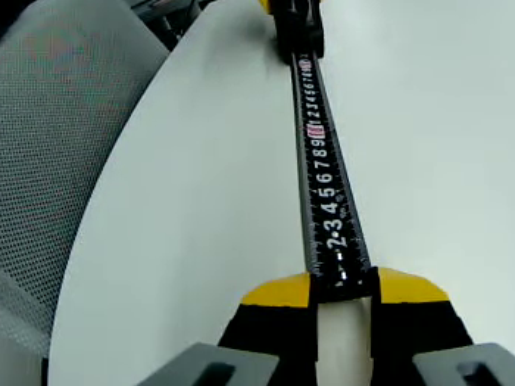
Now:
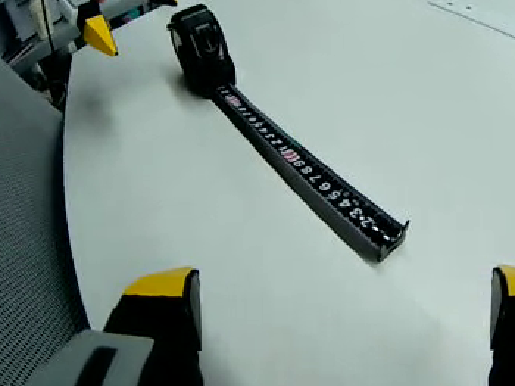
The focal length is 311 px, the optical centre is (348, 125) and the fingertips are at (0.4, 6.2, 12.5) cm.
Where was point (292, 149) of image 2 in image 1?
[323, 126]
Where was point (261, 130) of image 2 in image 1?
[308, 98]
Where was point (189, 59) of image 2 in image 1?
[279, 18]
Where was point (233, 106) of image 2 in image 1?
[300, 75]
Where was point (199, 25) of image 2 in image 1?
out of view
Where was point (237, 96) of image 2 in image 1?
[313, 64]
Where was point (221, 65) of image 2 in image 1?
[308, 31]
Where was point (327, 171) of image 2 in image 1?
[339, 163]
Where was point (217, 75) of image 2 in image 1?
[302, 41]
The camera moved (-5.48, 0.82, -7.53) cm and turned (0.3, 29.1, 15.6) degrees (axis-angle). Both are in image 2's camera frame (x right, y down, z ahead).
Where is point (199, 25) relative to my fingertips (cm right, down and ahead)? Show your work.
In image 1: out of view, so can't triangulate
Estimated depth ≈ 27.1 cm
Right of the camera ≈ -14.8 cm
Down from the camera ≈ -9.8 cm
Offset = (right, down, depth) − fingertips = (-14.8, -9.8, 27.1) − (0.4, 6.2, 12.5) = (-15.2, -16.0, 14.6) cm
Would the fingertips close on that exact spot? no
